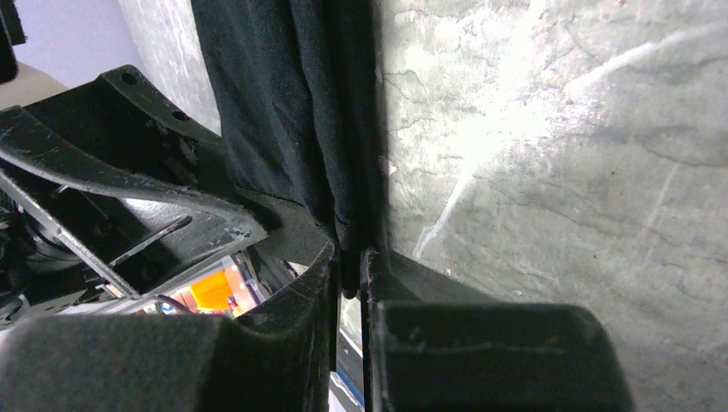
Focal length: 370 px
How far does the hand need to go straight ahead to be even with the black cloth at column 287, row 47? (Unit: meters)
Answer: That'd be 0.023m.
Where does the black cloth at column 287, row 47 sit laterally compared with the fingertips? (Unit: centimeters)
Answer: That's 1.9cm left.
